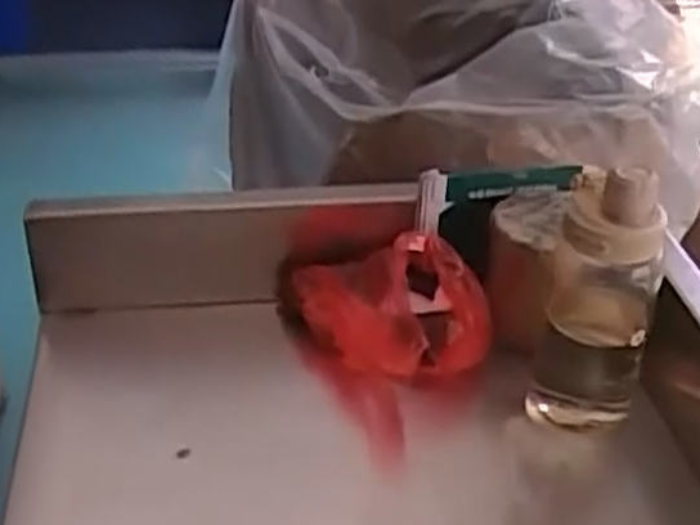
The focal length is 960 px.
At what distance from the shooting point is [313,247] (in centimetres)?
86.1

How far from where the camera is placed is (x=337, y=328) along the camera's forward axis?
31.99 inches

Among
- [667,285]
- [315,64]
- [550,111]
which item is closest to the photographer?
[667,285]

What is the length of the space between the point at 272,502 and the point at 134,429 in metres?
0.141

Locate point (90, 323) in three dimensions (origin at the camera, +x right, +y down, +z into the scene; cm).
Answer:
(-23.3, 5.5, 85.9)

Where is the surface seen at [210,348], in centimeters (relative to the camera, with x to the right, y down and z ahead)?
(-12.5, 7.6, 85.6)

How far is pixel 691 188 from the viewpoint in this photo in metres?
0.995

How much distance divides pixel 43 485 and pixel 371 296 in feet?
1.151

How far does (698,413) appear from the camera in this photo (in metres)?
0.845

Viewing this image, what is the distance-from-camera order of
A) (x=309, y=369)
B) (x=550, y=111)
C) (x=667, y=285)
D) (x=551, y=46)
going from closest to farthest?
(x=667, y=285) < (x=309, y=369) < (x=550, y=111) < (x=551, y=46)

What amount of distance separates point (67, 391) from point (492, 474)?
1.272 feet

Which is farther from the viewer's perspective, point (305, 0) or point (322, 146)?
point (305, 0)

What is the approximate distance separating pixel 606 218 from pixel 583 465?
199mm

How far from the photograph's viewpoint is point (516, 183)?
84.7 centimetres

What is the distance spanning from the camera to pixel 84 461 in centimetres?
87.1

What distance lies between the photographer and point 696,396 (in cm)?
83.5

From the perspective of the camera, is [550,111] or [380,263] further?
[550,111]

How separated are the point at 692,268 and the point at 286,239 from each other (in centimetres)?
34.4

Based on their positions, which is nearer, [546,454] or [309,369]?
[546,454]

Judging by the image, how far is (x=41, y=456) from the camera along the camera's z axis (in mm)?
880

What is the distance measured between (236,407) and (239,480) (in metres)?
0.063

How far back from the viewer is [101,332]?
85.5cm

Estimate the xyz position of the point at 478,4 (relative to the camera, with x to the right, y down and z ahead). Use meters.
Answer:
(0.163, -0.329, 1.230)
